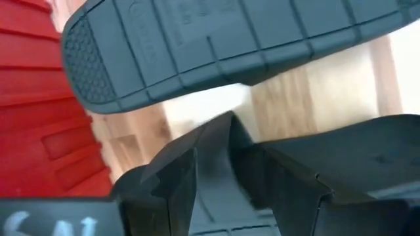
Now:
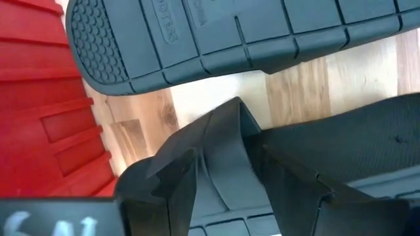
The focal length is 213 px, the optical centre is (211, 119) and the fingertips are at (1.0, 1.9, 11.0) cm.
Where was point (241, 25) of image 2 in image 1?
[214, 44]
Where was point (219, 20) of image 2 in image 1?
[194, 41]
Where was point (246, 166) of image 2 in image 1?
[233, 177]
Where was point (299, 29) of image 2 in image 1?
[267, 44]
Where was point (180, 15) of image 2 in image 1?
[159, 39]
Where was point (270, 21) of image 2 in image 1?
[240, 39]
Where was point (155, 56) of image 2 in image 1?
[139, 76]
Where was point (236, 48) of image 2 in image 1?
[210, 65]
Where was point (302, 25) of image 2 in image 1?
[270, 41]
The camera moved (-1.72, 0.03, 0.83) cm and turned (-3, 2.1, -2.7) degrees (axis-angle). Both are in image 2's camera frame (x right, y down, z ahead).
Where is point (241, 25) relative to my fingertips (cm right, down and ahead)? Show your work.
Match in image 1: (214, 44)
Lens distortion: small
Corrected for the turn = (214, 44) rotated by (3, -2.1, 2.7) degrees = (210, 31)
Shift in x = 210 - 241 = -31 px
Pixels from centre = 210 - 211 = -1 px
Depth = (focal length * move right - pixels from centre * move ahead) / shift = (213 * (-1.72) - (-1) * 0.83) / (-31) = (-366.36 - (-0.83)) / (-31) = -365.53 / (-31) = 11.8 cm
Right of the camera = (x - centre x) * depth / focal length = (241 - 211) * 11.8 / 213 = 1.7 cm
Down from the camera = (y - centre y) * depth / focal length = (25 - 119) * 11.8 / 213 = -5.2 cm
From the fingertips = (right, down, depth) - fingertips = (1.7, -5.2, 11.8) - (1.0, 1.9, 11.0) = (0.7, -7.1, 0.8) cm
Is that point where the fingertips would close? no
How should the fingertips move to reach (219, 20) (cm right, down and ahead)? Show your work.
Match in image 1: (194, 41)
Lens distortion: small
Corrected for the turn = (194, 41) rotated by (3, -2.1, 2.7) degrees = (190, 27)
Shift in x = 190 - 219 = -29 px
Pixels from centre = 190 - 211 = -21 px
Depth = (focal length * move right - pixels from centre * move ahead) / shift = (213 * (-1.72) - (-21) * 0.83) / (-29) = (-366.36 - (-17.43)) / (-29) = -348.93 / (-29) = 12.0 cm
Right of the camera = (x - centre x) * depth / focal length = (219 - 211) * 12.0 / 213 = 0.5 cm
Down from the camera = (y - centre y) * depth / focal length = (20 - 119) * 12.0 / 213 = -5.6 cm
From the fingertips = (right, down, depth) - fingertips = (0.5, -5.6, 12.0) - (1.0, 1.9, 11.0) = (-0.5, -7.5, 1.0) cm
Is that point where the fingertips would close? no
